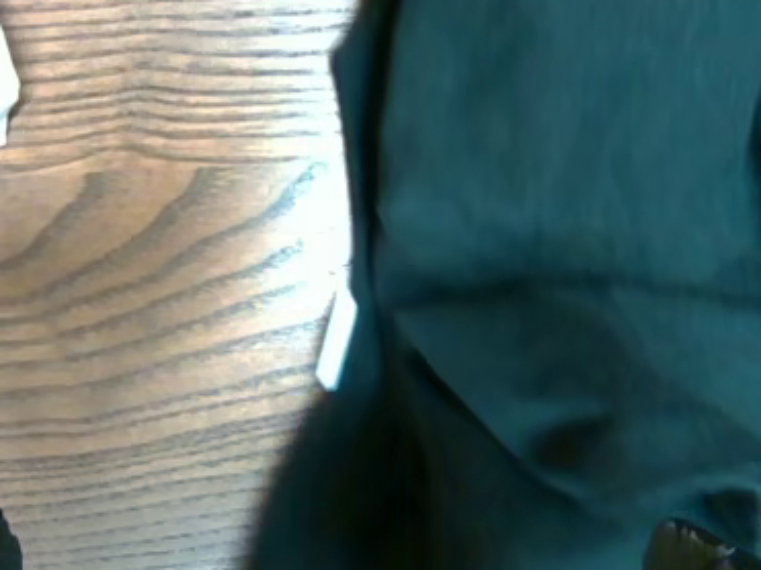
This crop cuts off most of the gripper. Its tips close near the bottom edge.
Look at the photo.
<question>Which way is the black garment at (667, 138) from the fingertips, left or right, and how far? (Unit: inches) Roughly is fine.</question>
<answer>It's 4 in right.</answer>
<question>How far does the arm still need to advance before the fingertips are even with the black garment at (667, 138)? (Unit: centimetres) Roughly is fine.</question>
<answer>Roughly 12 cm ahead of the tips.</answer>
